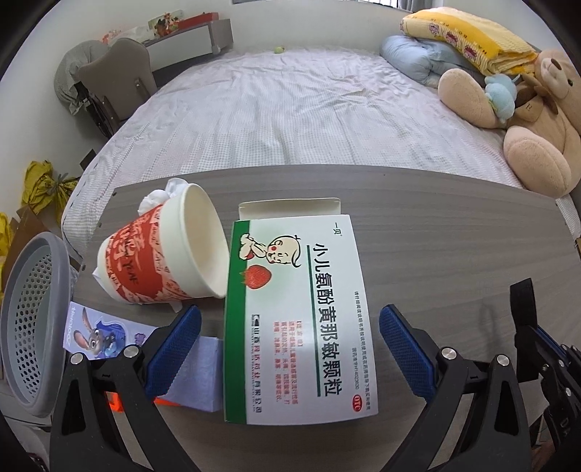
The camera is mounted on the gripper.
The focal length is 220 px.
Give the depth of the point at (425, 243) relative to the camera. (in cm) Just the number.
16.5
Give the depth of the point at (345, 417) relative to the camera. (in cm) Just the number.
8.3
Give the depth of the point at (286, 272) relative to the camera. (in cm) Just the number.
12.6
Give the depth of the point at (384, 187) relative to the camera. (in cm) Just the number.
19.7
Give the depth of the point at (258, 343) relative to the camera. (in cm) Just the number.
10.5
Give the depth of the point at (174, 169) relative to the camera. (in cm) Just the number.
37.1
